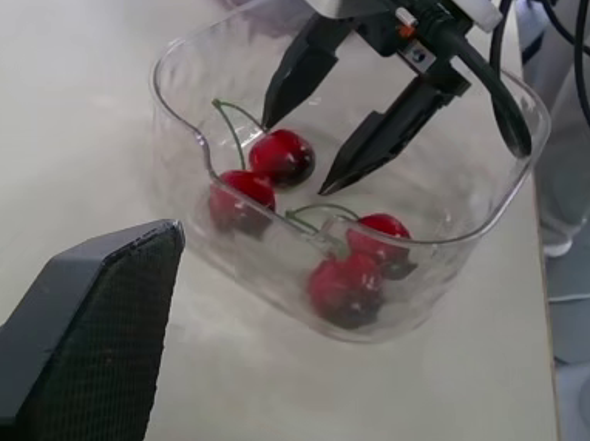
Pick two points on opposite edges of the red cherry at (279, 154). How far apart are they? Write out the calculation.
Physical size ≈ 3.1 cm
Edge pixels: (258, 140), (308, 175)
Size in pixels = √((308 - 258)² + (175 - 140)²) = 61 px
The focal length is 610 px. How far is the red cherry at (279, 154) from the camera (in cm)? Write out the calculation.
Depth = focal length · physical size / size in pixels = 610 · 3.1 / 61 = 31.0 cm
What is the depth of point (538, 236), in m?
0.34
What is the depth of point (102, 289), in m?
0.07
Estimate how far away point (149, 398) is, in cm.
8.4
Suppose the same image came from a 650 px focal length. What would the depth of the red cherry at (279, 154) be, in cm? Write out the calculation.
Depth = focal length · physical size / size in pixels = 650 · 3.1 / 61 = 33.0 cm
